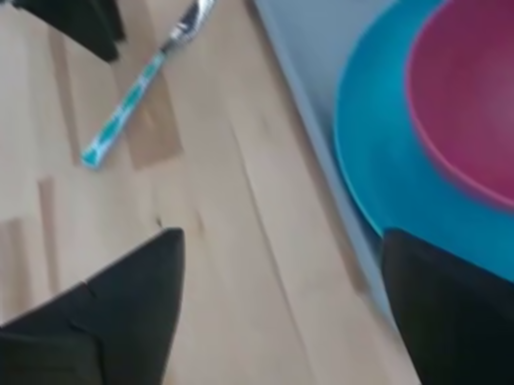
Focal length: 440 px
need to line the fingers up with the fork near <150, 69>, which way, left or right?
Left.
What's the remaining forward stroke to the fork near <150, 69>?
29.9 cm.
